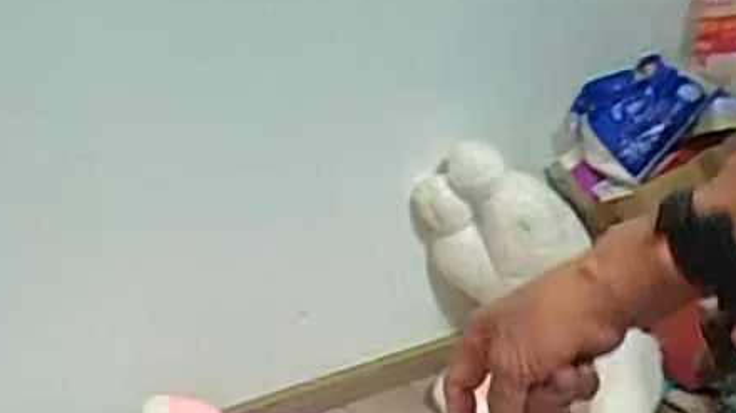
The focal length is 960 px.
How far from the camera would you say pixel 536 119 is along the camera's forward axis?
64.59 inches

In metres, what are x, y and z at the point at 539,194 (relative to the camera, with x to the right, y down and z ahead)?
(0.272, -0.019, 1.543)

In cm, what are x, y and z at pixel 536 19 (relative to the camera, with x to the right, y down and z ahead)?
(24.5, -27.4, 141.2)

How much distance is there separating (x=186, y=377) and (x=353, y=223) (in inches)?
17.75

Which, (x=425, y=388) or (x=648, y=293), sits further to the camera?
(x=425, y=388)

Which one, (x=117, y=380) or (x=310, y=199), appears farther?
(x=117, y=380)

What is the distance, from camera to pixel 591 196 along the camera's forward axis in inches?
64.99

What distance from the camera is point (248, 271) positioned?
1511 mm

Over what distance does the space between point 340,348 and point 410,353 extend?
0.431 feet

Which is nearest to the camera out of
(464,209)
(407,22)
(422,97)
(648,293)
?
(648,293)

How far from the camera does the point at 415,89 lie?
134.0 cm

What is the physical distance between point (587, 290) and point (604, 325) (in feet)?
0.102

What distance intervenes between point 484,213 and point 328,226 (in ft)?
0.846

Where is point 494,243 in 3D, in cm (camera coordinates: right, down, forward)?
(20.8, 6.0, 159.4)

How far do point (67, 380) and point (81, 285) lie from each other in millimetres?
260

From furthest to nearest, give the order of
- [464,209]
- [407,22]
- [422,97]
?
[464,209] > [422,97] > [407,22]

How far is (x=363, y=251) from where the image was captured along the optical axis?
1.606 metres

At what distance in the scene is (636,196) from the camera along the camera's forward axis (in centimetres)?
161.9

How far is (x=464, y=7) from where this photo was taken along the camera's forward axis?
123.5 cm

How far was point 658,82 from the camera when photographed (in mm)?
1705

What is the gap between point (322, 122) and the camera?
1.265m

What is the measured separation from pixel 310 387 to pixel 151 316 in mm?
287

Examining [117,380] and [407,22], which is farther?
[117,380]
